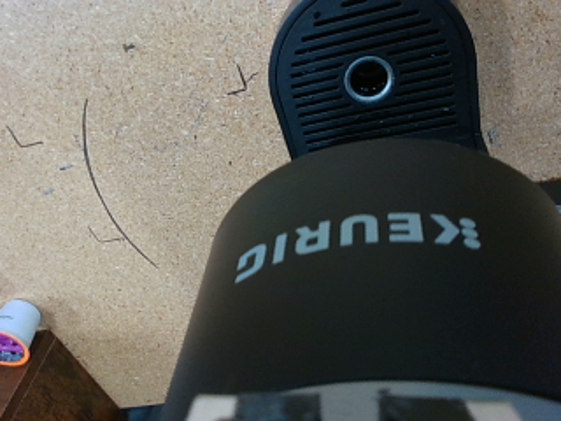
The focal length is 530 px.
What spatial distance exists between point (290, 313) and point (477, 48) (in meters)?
0.275

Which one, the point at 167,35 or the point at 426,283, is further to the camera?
the point at 167,35

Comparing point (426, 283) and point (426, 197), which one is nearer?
point (426, 283)

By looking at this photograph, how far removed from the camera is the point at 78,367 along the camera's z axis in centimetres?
55.9

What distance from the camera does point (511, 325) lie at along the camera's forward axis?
3.86 inches

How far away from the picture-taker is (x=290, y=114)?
1.088 feet

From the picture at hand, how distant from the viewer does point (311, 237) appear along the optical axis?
0.402 ft

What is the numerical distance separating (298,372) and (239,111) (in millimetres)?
291

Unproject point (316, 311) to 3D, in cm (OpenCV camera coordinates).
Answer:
(0.5, 2.0, 10.5)

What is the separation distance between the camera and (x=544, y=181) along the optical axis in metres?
0.380

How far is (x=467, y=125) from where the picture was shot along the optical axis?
1.070 feet

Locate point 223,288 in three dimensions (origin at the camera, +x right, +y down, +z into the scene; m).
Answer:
(-0.016, 0.019, 0.131)

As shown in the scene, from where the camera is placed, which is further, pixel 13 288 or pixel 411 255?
pixel 13 288

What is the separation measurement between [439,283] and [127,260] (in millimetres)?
400

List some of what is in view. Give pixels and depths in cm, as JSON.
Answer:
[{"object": "keurig machine", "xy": [362, 237], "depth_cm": 11.7}, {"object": "wooden table", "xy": [123, 106], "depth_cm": 37.3}]

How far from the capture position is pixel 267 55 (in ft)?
1.120

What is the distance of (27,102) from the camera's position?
1.240 ft

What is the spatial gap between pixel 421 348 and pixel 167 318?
446 mm
